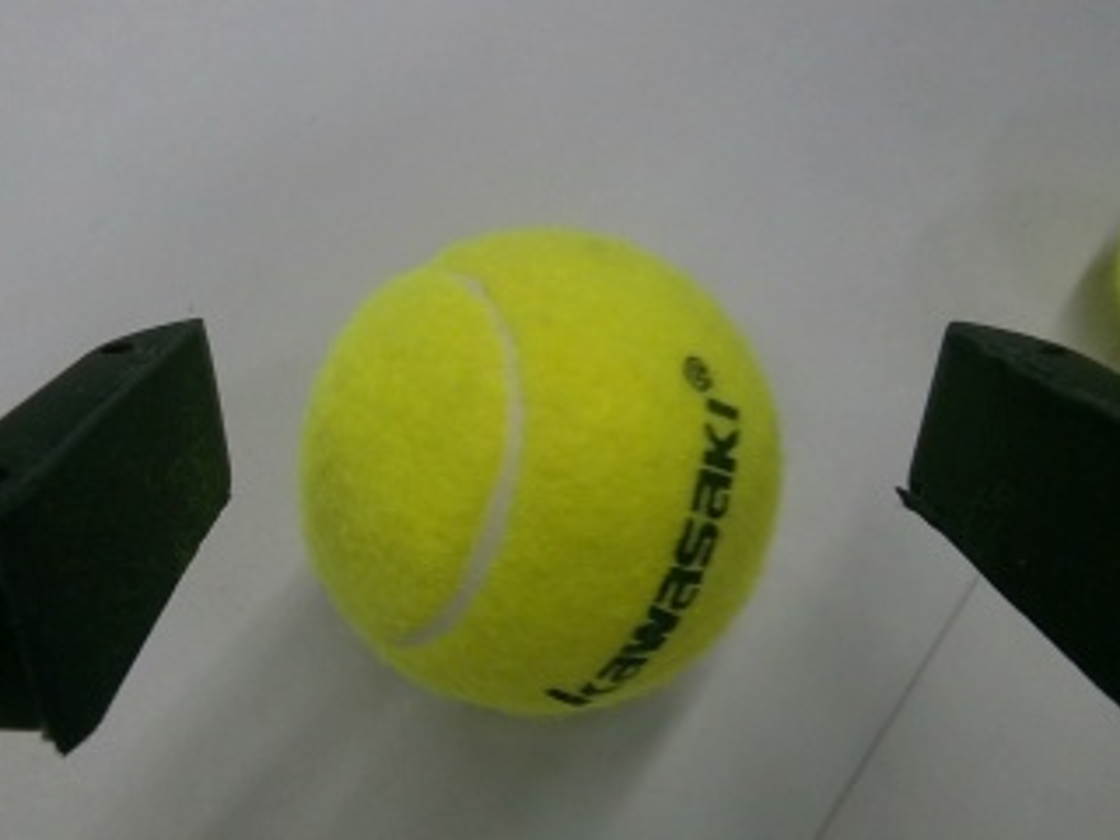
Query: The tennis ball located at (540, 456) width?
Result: 0.058 m
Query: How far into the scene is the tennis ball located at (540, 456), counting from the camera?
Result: 0.078 m
